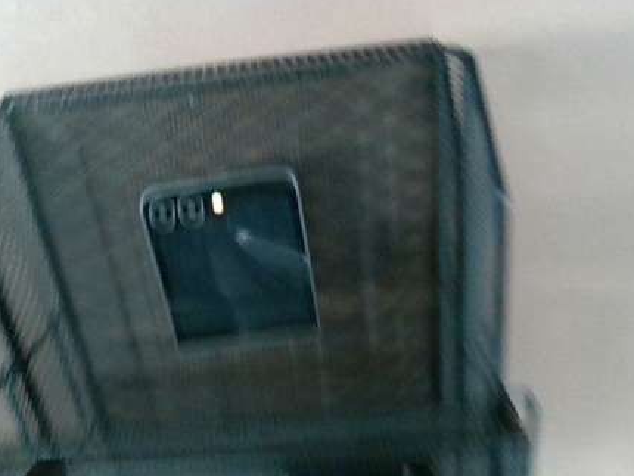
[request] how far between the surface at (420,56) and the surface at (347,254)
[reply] Approx. 0.118 m
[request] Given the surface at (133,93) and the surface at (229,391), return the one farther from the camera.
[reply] The surface at (229,391)
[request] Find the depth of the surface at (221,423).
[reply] Approx. 0.391 m
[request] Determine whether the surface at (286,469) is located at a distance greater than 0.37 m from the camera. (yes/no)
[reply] No
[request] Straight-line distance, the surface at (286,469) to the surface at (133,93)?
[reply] Approx. 0.213 m
